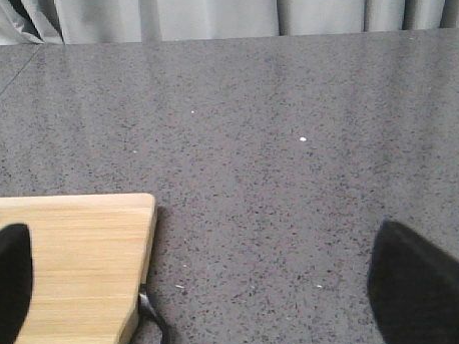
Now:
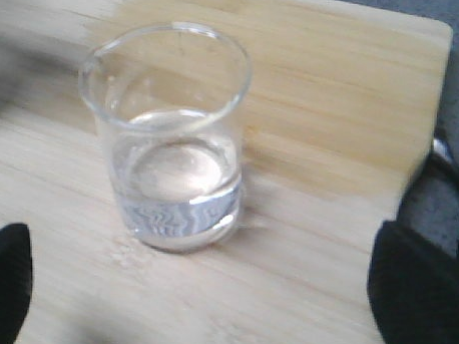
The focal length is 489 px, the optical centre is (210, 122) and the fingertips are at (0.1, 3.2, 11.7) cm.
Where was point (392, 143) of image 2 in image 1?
[109, 311]
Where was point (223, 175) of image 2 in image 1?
out of view
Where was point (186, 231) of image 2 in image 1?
out of view
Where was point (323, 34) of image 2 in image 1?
[61, 230]
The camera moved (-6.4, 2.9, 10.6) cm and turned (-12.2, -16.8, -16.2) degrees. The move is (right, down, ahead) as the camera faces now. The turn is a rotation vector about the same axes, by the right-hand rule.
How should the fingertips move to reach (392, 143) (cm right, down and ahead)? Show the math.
Same point in image 1: (109, 311)
Lens distortion: small
With the camera's turn undone = (109, 311) rotated by (12.2, 16.8, 16.2) degrees = (223, 183)
Disparity in x = 223 - 392 = -169 px
Pixels from centre = 223 - 210 = 13 px
Depth = (focal length × move right - pixels from centre × move ahead) / disparity = (489 × (-6.4) - 13 × 10.6) / (-169) = (-3129.6 - 137.8) / (-169) = -3267.4 / (-169) = 19.3 cm
Right of the camera = (x - centre x) × depth / focal length = (392 - 210) × 19.3 / 489 = 7.2 cm
Down from the camera = (y - centre y) × depth / focal length = (143 - 122) × 19.3 / 489 = 0.8 cm
Offset = (right, down, depth) - fingertips = (7.2, 0.8, 19.3) - (0.1, 3.2, 11.7) = (7.1, -2.4, 7.6) cm
Is that point where the fingertips would close? no
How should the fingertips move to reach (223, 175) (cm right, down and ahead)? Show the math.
Same point in image 1: out of view, so can't triangulate
Depth ≈ 16.0 cm
Right of the camera = (x - centre x) × depth / focal length = (223 - 210) × 16.0 / 489 = 0.4 cm
Down from the camera = (y - centre y) × depth / focal length = (175 - 122) × 16.0 / 489 = 1.7 cm
Offset = (right, down, depth) - fingertips = (0.4, 1.7, 16.0) - (0.1, 3.2, 11.7) = (0.3, -1.5, 4.3) cm
Is that point where the fingertips would close? no
